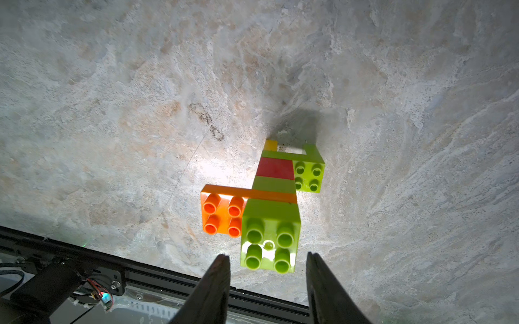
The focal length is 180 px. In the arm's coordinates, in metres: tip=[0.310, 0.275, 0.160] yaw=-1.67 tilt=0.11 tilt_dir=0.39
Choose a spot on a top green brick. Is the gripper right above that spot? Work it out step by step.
Top green brick: at (269, 241)
Where the gripper would land: (266, 245)
Offset right in the image ≈ 0.002 m
Offset up in the image ≈ 0.002 m
Image right, in the arm's axes = (cos(yaw), sin(yaw)) = (cos(-1.67), sin(-1.67)) = (-0.099, -0.995)
Image up, in the arm's axes = (-sin(yaw), cos(yaw)) = (0.995, -0.099)
Move = offset right * image right + offset up * image up = 0.002 * (-0.099, -0.995) + 0.002 * (0.995, -0.099) = (0.002, -0.002) m
Target = tip + move = (0.310, 0.275) + (0.002, -0.002) = (0.312, 0.273) m
Distance to move = sqrt(0.002^2 + (-0.002)^2) = 0.003 m
Lined up (within 0.02 m)? 0.003 < 0.02, so yes
